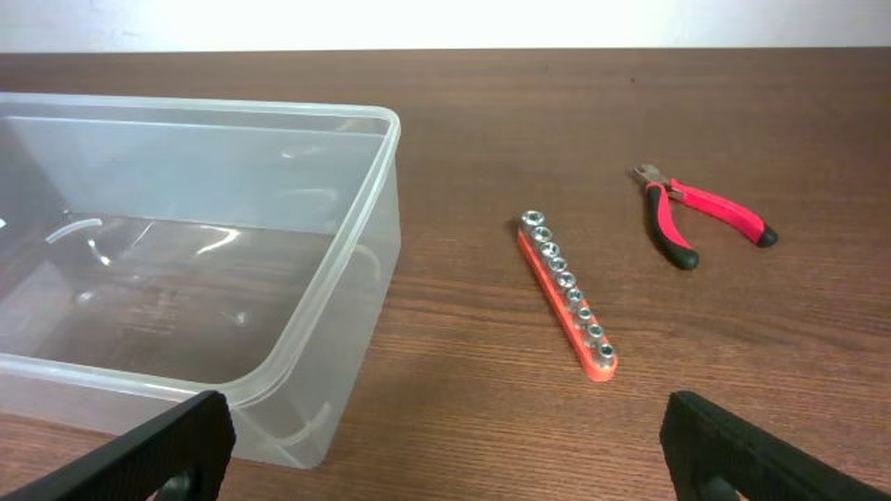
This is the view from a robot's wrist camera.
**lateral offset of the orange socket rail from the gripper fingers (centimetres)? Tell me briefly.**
8.3 cm to the right or so.

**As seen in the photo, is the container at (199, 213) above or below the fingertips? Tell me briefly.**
The container at (199, 213) appears above the fingertips in the photo.

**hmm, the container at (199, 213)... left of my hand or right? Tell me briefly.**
Left for the container.

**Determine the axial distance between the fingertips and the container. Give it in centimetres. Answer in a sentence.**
The container is 26.1 cm ahead.

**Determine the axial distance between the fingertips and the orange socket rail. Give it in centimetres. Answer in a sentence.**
The orange socket rail is 11.9 cm ahead.

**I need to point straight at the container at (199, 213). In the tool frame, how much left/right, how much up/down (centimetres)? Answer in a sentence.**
It's 19.3 cm to the left and 5.1 cm down.

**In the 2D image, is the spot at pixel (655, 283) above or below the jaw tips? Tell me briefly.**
The spot at pixel (655, 283) appears above the jaw tips in the 2D image.

